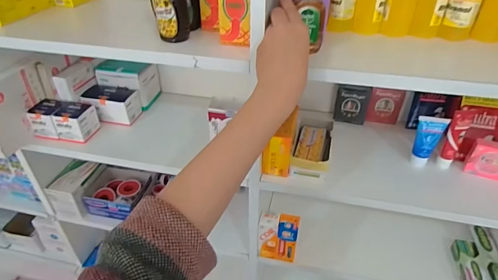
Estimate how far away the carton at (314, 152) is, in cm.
61.4
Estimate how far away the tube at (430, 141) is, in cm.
58.1
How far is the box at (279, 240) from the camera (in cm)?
66.6
